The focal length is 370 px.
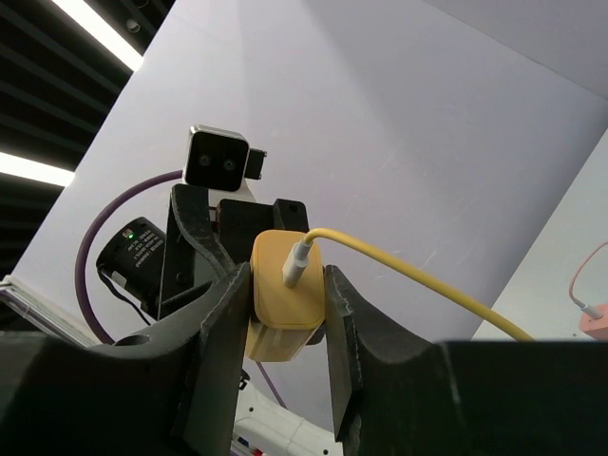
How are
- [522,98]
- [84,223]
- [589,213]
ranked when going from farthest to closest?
[84,223], [522,98], [589,213]

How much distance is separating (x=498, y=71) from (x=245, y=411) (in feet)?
2.69

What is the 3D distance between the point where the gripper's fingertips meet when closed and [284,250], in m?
0.01

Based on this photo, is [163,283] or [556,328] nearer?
[163,283]

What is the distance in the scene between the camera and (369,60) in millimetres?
812

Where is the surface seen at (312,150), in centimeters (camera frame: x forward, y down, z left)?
(81.7, -18.2, -1.7)

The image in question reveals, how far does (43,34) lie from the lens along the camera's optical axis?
1403 millimetres

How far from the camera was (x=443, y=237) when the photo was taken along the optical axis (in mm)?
783

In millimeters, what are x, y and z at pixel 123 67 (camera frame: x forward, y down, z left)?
(1746, -786, 855)

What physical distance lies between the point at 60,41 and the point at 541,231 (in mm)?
1802

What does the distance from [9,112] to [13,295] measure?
3.651 feet

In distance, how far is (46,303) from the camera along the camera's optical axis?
31.43 inches

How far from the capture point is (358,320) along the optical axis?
90 mm

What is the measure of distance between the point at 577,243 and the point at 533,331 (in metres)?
0.16

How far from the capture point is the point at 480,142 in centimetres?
78.3

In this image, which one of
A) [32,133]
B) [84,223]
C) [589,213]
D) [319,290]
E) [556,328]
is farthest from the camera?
[32,133]

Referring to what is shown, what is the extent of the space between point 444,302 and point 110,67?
5.988ft

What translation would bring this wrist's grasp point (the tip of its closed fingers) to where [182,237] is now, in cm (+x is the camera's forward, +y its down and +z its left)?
(7.6, -1.4, 6.7)

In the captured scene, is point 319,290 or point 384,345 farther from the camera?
point 319,290

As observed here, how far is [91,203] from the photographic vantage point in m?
0.85

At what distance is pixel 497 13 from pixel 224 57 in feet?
1.89

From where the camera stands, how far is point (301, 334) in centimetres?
13.8

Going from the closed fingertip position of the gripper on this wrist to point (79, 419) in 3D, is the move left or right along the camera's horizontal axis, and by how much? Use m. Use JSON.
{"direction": "left", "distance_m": 0.020}

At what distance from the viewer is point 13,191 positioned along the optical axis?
1895mm

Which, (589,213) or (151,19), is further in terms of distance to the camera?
(151,19)

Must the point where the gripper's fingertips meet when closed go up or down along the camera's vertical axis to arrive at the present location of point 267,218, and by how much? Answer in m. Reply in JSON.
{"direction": "up", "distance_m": 0.027}

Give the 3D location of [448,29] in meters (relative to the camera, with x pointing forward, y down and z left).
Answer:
(0.797, -0.441, -0.313)
